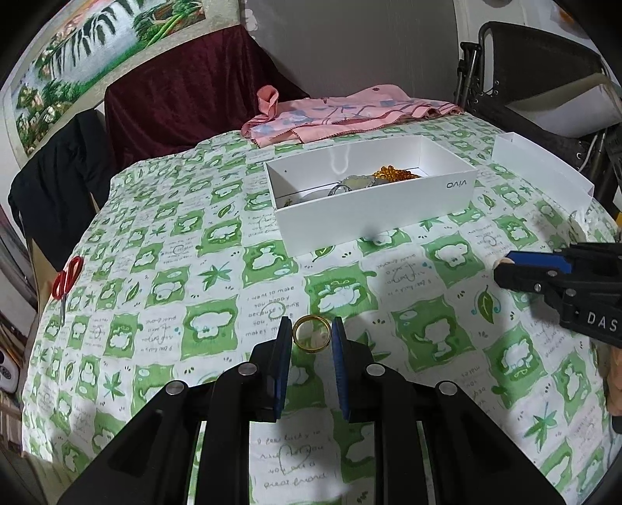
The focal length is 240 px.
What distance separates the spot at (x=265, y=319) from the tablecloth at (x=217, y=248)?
96 millimeters
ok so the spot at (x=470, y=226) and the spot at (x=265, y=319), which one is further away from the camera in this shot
The spot at (x=470, y=226)
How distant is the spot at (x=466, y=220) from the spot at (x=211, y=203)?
284 millimeters
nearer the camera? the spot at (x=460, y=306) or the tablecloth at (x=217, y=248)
The spot at (x=460, y=306)
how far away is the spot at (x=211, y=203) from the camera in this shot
272 millimeters
